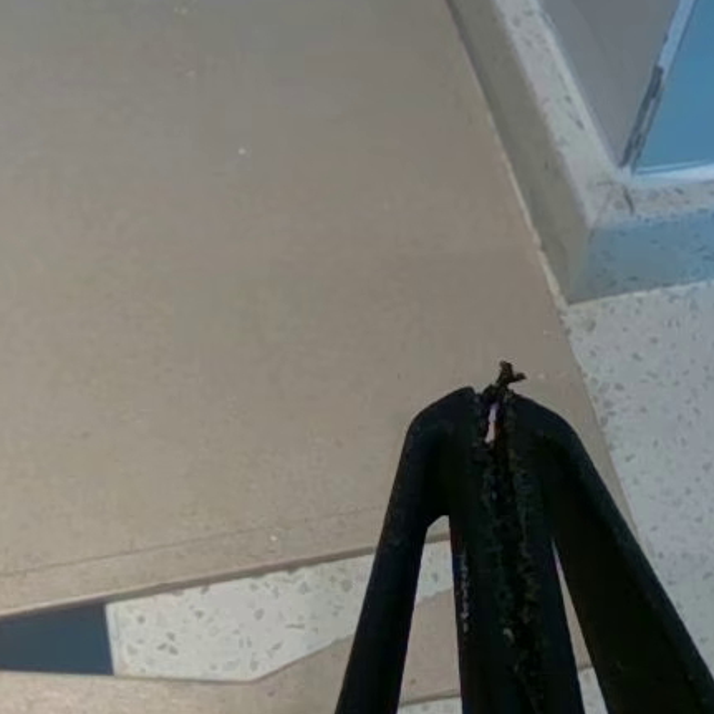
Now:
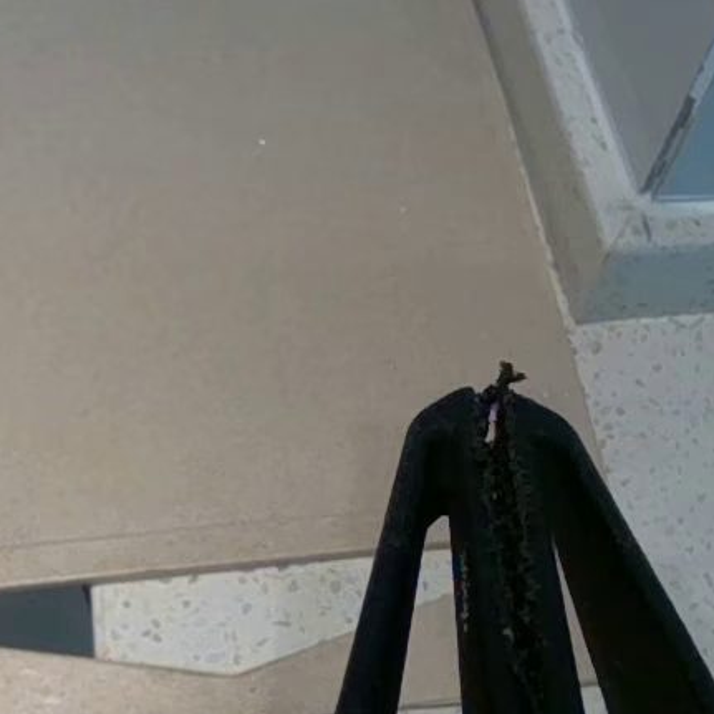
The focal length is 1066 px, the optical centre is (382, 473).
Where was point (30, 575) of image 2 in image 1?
[44, 598]
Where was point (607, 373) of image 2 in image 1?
[602, 350]
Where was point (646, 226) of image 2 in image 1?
[629, 199]
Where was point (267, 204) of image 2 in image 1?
[251, 213]
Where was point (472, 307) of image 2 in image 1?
[462, 296]
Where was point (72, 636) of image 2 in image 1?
[87, 657]
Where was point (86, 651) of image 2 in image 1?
[105, 669]
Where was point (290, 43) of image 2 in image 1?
[262, 51]
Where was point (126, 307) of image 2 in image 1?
[119, 327]
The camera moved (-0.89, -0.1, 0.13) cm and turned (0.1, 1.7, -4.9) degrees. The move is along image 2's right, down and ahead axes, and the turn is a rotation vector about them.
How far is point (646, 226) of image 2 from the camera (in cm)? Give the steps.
Same point in image 1: (629, 199)
Lens distortion: small
With the camera's turn undone = (629, 199) rotated by (-0.1, -1.7, 4.9) degrees = (618, 223)
Parallax in x = 618 − 646 = -28 px
Pixels from centre = 618 − 382 = 236 px
Depth = (focal length × move right − pixels from centre × move ahead) ÷ parallax = (1066 × (-0.89) − 236 × 0.13) ÷ (-28) = (-948.74 − 30.68) ÷ (-28) = -979.42 ÷ (-28) = 35.0 cm
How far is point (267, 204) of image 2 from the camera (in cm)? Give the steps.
Same point in image 1: (251, 213)
Lens distortion: small
With the camera's turn undone = (251, 213) rotated by (-0.1, -1.7, 4.9) degrees = (242, 202)
Parallax in x = 242 − 267 = -25 px
Pixels from centre = 242 − 382 = -140 px
Depth = (focal length × move right − pixels from centre × move ahead) ÷ parallax = (1066 × (-0.89) − (-140) × 0.13) ÷ (-25) = (-948.74 − (-18.2)) ÷ (-25) = -930.54 ÷ (-25) = 37.2 cm
